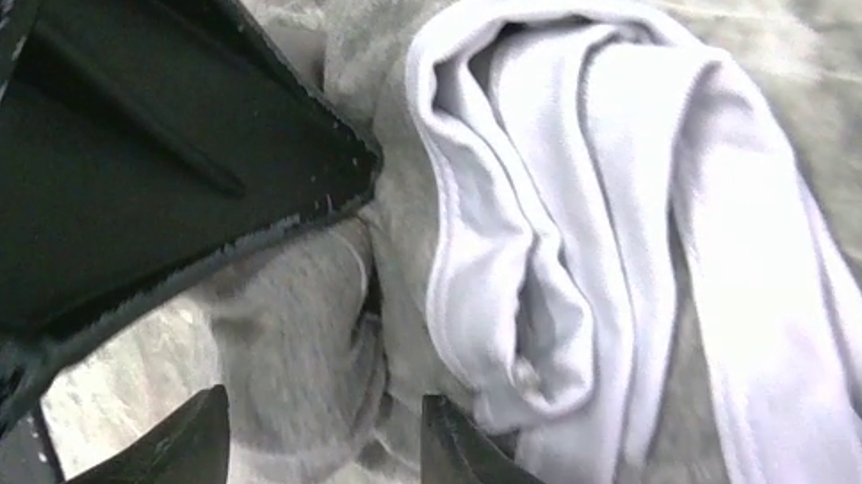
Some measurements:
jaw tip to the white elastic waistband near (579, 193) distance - 63 millimeters.
